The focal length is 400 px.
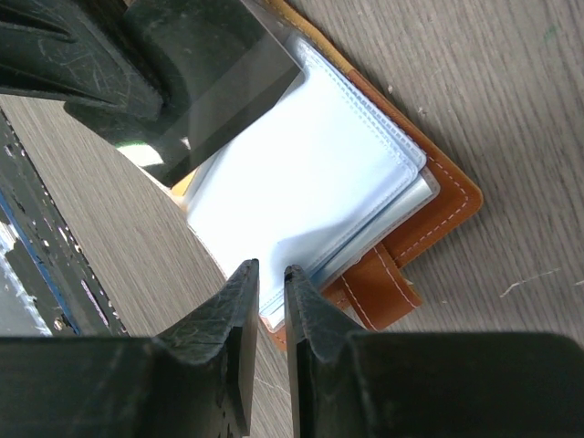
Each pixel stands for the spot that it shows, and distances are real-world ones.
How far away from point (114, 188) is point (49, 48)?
4.08 inches

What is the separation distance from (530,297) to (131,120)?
156mm

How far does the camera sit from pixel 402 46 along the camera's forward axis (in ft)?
0.398

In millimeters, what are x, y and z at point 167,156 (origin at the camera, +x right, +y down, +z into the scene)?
(-52, -26, 162)

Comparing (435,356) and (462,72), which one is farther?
(462,72)

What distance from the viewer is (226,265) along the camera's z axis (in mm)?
173

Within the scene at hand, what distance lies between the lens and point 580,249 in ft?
0.391

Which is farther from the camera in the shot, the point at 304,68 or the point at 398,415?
the point at 304,68

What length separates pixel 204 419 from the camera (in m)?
0.057

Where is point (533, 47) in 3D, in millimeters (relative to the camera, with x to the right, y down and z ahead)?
(64, -45, 107)

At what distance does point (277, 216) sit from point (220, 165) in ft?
0.105

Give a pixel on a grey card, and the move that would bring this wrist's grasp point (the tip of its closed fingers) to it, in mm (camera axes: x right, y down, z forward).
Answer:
(215, 90), offset (-19, -65, -10)

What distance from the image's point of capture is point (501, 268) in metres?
0.132

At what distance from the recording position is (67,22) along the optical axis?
0.378 ft

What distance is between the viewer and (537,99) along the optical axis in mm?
110

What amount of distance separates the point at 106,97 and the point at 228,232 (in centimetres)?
6.9

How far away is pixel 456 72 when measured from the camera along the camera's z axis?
117mm

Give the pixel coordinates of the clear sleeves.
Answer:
(316, 182)

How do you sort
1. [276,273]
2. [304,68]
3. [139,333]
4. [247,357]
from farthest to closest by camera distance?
1. [139,333]
2. [276,273]
3. [304,68]
4. [247,357]
